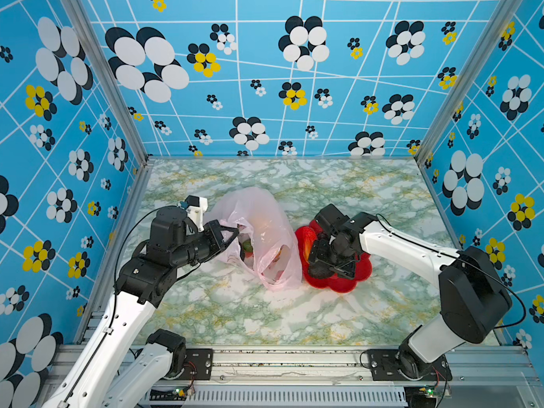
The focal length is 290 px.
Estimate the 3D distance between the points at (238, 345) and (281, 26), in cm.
92.0
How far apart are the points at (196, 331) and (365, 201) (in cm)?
72.5
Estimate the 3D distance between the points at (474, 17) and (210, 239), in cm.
96.4
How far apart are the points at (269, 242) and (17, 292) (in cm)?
60.2
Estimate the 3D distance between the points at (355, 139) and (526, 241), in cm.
63.5
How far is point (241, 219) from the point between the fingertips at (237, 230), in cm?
7.0
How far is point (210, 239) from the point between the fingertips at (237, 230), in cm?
10.3
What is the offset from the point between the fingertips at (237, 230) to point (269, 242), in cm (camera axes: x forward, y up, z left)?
12.0, -5.3, -8.2
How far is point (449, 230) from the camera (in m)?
1.054
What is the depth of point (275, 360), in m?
0.770
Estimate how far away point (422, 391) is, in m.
0.719
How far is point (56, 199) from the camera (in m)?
0.768
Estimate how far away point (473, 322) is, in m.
0.441
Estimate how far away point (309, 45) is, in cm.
91.4
